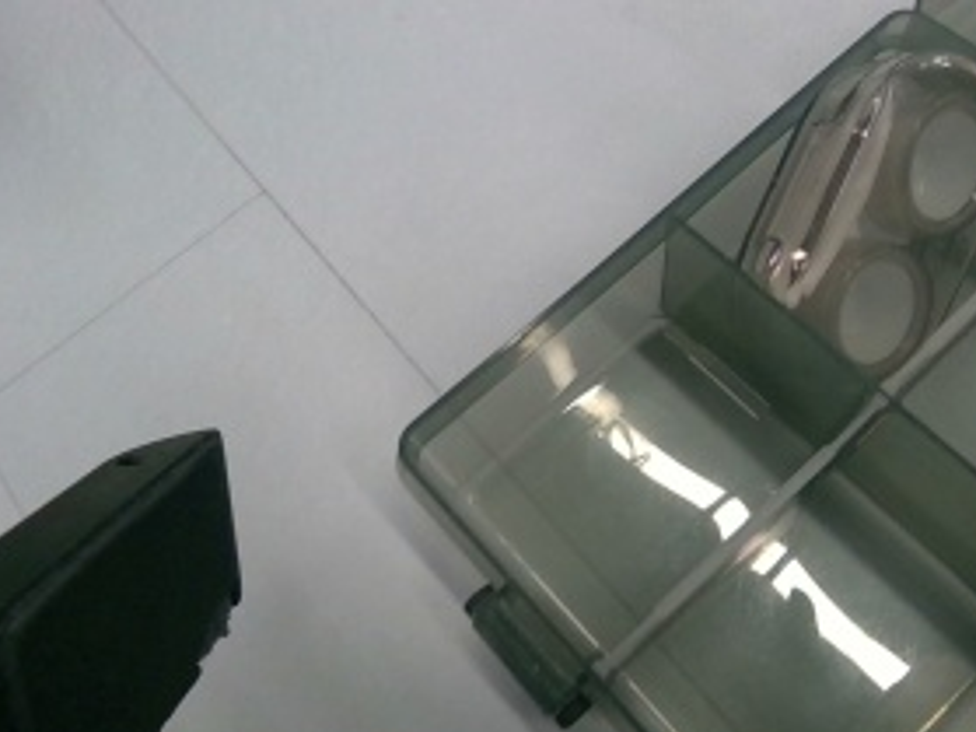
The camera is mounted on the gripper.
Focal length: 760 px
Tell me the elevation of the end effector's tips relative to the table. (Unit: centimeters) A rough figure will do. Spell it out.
Five centimetres.
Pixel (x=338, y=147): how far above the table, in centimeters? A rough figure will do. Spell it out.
Zero centimetres.
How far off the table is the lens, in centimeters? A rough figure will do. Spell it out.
Sixteen centimetres.
